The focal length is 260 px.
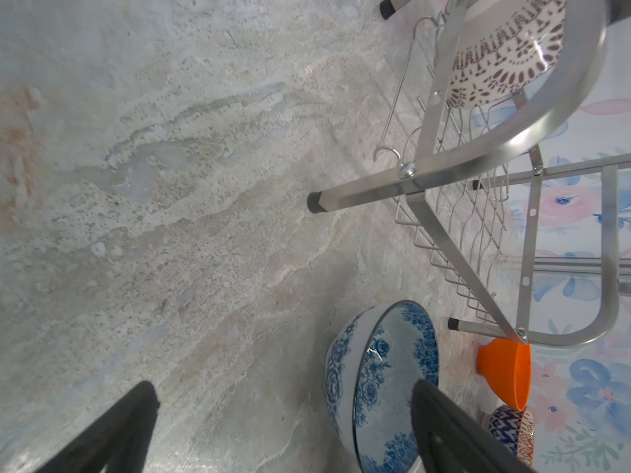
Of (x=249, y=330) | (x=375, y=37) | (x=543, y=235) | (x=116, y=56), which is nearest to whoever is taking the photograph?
(x=116, y=56)

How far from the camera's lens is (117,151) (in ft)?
0.397

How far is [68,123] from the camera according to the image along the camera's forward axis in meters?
0.108

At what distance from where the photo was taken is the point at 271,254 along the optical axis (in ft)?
0.606

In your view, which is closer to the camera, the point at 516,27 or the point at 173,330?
the point at 173,330

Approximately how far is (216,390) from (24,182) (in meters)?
0.137

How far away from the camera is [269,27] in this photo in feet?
0.614

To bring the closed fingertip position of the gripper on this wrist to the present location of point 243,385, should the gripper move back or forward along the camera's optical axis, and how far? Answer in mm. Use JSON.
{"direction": "forward", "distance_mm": 74}

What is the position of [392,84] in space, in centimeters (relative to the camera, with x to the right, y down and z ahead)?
(8.1, -15.4, 30.2)

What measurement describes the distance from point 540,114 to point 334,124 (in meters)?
0.143

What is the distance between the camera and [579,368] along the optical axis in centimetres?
67.4

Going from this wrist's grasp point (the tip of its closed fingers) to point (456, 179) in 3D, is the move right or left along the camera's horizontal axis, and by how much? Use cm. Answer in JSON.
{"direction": "right", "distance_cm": 8.1}

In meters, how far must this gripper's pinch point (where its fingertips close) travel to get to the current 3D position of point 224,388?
0.087

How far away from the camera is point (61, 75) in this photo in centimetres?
10.7

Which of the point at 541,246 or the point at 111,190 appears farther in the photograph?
the point at 541,246

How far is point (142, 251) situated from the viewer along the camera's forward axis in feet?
0.419

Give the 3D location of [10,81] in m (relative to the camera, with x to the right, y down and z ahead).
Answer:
(-0.125, -0.060, 0.095)

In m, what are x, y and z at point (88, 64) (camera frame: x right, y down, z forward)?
(-0.107, -0.076, 0.114)

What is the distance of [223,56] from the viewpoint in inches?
6.37

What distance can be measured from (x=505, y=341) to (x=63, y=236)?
56.4 cm

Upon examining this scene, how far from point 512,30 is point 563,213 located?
596mm

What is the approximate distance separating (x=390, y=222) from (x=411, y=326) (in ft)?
0.349

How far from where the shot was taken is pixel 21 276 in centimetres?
9.6

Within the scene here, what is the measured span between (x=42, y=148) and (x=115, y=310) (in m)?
0.075

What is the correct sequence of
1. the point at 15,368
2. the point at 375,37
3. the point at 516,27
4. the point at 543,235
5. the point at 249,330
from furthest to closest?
the point at 543,235
the point at 375,37
the point at 516,27
the point at 249,330
the point at 15,368

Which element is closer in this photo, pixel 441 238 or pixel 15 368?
pixel 15 368

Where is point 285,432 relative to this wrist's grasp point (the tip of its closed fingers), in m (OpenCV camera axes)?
(-0.011, 0.083, 0.097)
